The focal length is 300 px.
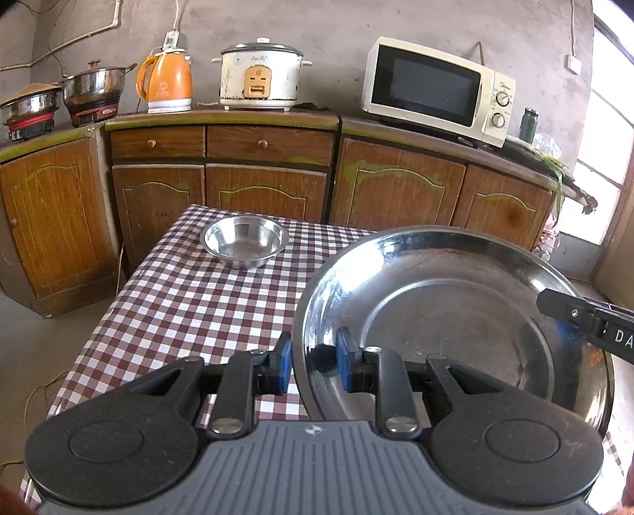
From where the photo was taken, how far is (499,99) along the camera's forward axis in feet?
2.168

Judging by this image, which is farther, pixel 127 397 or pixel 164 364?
pixel 164 364

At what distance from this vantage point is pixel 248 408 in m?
0.066

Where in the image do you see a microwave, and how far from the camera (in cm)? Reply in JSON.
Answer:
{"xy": [436, 91], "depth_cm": 69.5}

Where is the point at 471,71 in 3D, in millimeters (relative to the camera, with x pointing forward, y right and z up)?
(634, 461, 585)

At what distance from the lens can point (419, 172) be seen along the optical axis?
765 mm

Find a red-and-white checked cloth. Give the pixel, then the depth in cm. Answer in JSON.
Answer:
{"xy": [186, 300], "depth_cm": 44.4}

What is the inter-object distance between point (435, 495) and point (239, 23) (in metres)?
1.423

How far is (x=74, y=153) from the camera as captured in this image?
0.658m

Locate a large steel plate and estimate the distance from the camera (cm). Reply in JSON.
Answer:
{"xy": [455, 317], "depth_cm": 18.9}

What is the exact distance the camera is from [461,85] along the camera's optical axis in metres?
0.668

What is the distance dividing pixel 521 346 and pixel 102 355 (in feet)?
1.529

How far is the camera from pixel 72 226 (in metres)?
0.768

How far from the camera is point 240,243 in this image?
0.580 metres

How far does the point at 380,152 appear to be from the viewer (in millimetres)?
745

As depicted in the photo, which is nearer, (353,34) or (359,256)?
(359,256)

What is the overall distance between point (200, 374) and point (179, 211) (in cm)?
90.9

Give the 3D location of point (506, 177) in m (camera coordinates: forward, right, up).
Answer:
(0.736, 0.586, 0.282)

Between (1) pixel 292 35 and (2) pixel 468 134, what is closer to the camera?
(2) pixel 468 134

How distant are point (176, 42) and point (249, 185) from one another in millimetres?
892

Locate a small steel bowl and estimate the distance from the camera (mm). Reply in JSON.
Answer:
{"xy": [245, 244], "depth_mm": 580}
